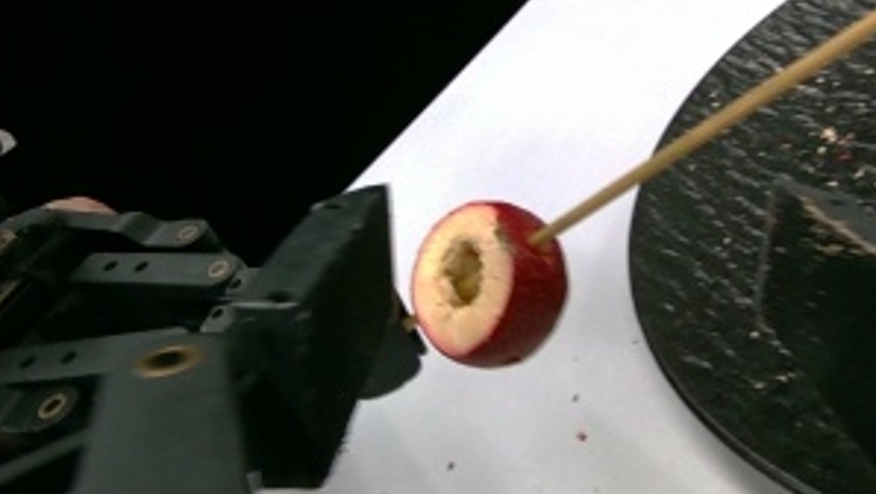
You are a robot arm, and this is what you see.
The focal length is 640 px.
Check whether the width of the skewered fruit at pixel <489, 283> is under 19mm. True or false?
False.
